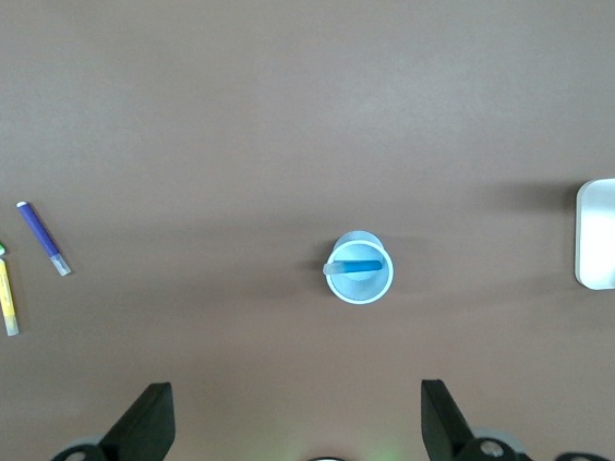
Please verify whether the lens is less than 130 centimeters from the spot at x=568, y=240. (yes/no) yes
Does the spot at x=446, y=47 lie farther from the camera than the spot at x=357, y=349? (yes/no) no
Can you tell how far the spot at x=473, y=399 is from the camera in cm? roughly 68.8 centimeters
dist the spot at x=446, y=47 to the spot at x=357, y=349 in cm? roughly 48.2 centimeters
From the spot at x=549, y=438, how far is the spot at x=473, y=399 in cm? roughly 15.0 centimeters
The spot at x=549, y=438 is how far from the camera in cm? roughly 68.9 centimeters
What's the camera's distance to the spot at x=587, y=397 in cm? roughly 67.0 centimeters
